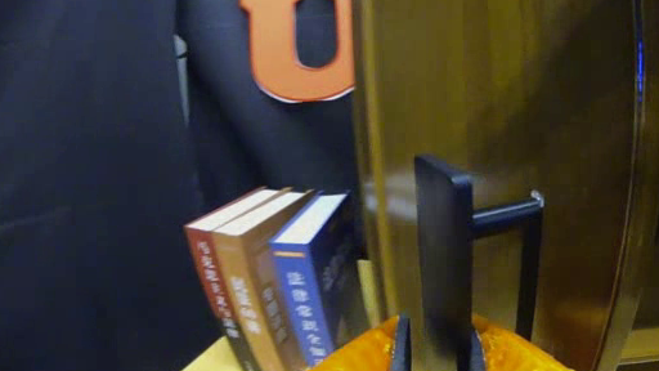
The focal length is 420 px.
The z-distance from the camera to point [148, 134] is 76.8 cm.
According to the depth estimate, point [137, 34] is 69.5 cm from the camera.
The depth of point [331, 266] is 45.4 cm.
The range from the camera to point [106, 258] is 73.3 cm.
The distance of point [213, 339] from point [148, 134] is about 56.1 cm.
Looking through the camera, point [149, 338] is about 81.2 cm away.
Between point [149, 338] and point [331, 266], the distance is 62.6 cm.
